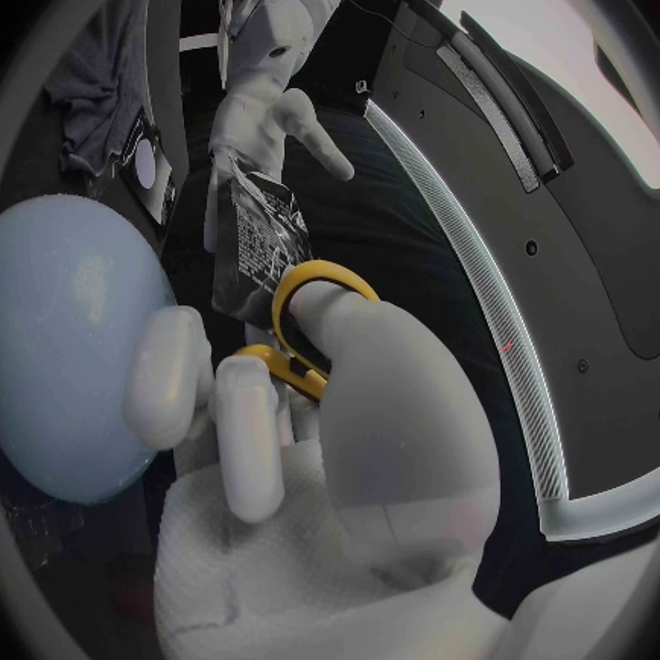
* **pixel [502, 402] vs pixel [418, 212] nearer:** pixel [502, 402]
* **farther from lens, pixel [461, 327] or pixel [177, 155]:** pixel [461, 327]
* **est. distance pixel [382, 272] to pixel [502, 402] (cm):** 99.2
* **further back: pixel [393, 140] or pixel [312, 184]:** pixel [393, 140]
